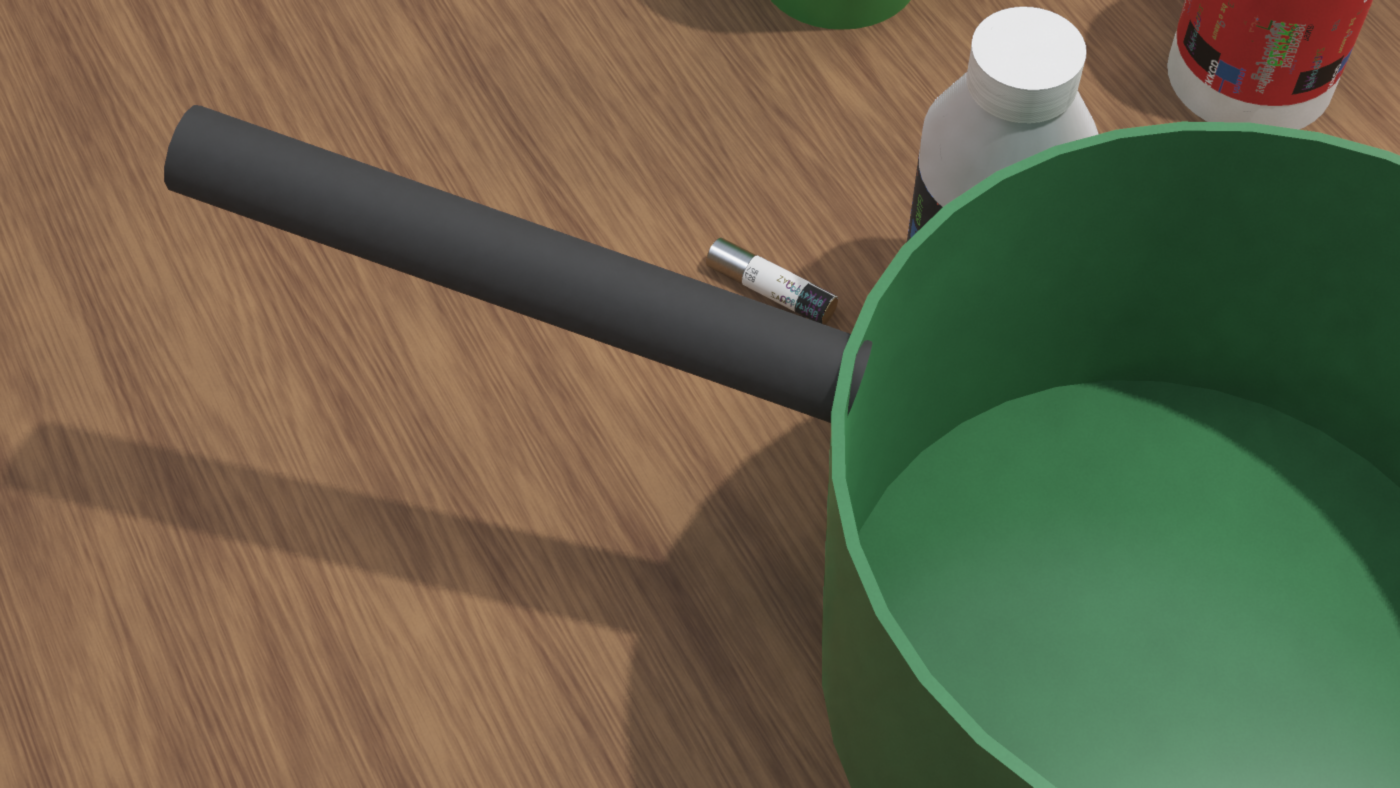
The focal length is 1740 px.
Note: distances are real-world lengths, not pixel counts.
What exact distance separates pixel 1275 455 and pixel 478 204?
0.26 metres

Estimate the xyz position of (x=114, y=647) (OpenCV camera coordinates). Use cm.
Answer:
(-16.7, 7.2, 49.7)

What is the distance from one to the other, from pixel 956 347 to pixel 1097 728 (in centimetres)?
11.1

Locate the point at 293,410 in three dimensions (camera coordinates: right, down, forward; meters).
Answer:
(-0.126, 0.005, 0.540)

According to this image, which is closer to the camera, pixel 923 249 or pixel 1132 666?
pixel 923 249

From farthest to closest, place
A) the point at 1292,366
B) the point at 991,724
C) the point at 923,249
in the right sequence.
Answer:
1. the point at 1292,366
2. the point at 991,724
3. the point at 923,249

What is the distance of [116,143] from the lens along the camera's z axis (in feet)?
1.97

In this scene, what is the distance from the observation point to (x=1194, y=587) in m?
0.50

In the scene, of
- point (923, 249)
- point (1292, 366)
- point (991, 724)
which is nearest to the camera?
point (923, 249)

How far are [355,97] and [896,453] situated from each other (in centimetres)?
24.0

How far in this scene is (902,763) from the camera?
407 millimetres

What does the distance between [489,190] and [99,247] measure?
130 millimetres

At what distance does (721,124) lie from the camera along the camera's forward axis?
602mm

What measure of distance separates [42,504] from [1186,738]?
339mm

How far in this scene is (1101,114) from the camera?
23.72 inches

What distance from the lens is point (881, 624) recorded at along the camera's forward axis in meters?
0.37

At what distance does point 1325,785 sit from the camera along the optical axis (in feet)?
1.53

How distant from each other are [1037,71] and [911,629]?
0.518ft

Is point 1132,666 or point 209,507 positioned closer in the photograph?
point 1132,666

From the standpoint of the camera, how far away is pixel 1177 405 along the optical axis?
532mm

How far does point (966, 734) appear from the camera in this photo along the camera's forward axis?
1.177 ft

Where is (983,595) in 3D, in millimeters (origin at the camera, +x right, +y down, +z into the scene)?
(81, 58, 498)

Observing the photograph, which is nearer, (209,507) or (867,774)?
(867,774)
